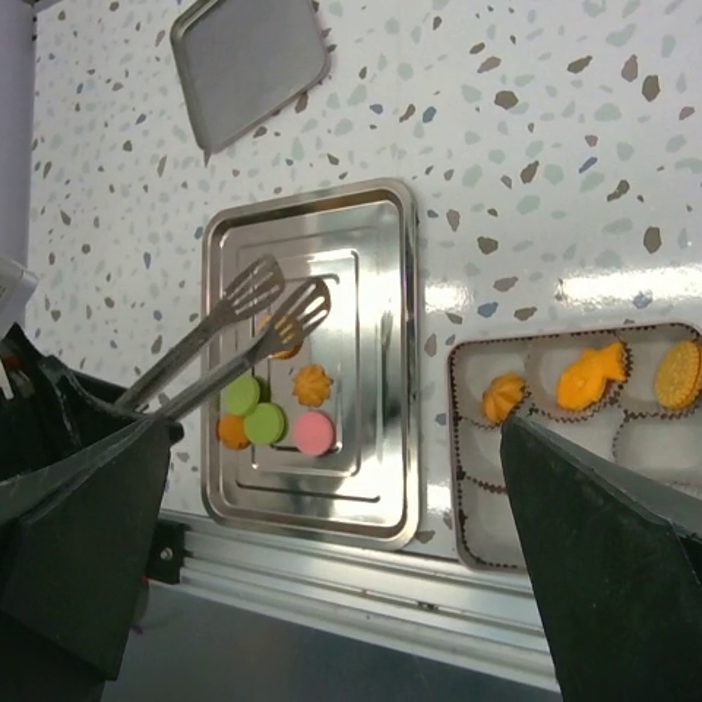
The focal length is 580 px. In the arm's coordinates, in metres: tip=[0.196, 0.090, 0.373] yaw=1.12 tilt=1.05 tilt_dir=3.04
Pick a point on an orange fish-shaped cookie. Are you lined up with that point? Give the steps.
Orange fish-shaped cookie: pixel (582, 383)
Going straight down, the gripper lands at: (561, 412)
Offset right in the image ~ 0.017 m
Offset up in the image ~ 0.022 m
Image right, in the arm's axes = (cos(yaw), sin(yaw)) = (cos(1.12), sin(1.12)) = (0.436, 0.900)
Image up, in the arm's axes = (-sin(yaw), cos(yaw)) = (-0.900, 0.436)
Move = offset right * image right + offset up * image up = 0.017 * (0.436, 0.900) + 0.022 * (-0.900, 0.436) = (-0.012, 0.025) m
New position = tip + move = (0.196, 0.090) + (-0.012, 0.025) = (0.184, 0.115) m
Distance to move = sqrt((-0.012)**2 + 0.025**2) = 0.028 m
Lined up (within 0.02 m)? 0.028 >= 0.02, so no
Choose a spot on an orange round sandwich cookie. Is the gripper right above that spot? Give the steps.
Orange round sandwich cookie: pixel (680, 373)
Going straight down, the gripper lands at: (561, 412)
Offset right in the image ~ 0.081 m
Offset up in the image ~ 0.027 m
Image right, in the arm's axes = (cos(yaw), sin(yaw)) = (cos(1.12), sin(1.12)) = (0.436, 0.900)
Image up, in the arm's axes = (-sin(yaw), cos(yaw)) = (-0.900, 0.436)
Move = offset right * image right + offset up * image up = 0.081 * (0.436, 0.900) + 0.027 * (-0.900, 0.436) = (0.011, 0.085) m
New position = tip + move = (0.196, 0.090) + (0.011, 0.085) = (0.207, 0.175) m
Distance to move = sqrt(0.011**2 + 0.085**2) = 0.086 m
Lined up (within 0.02 m)? 0.086 >= 0.02, so no
